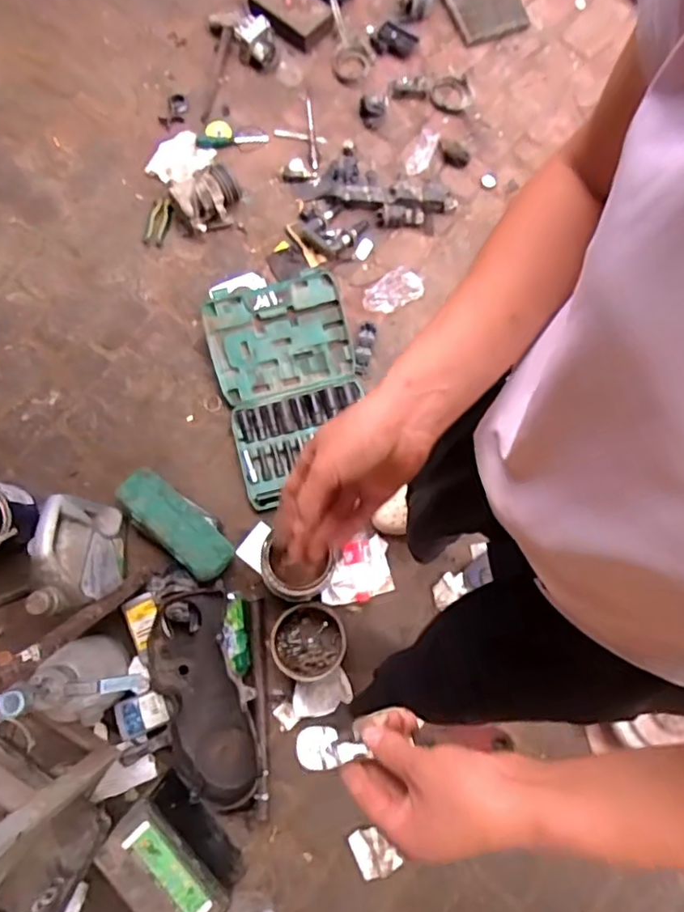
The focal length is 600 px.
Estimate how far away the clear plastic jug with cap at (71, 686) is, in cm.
104.3
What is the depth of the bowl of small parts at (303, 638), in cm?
128.2
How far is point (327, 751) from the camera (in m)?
0.42
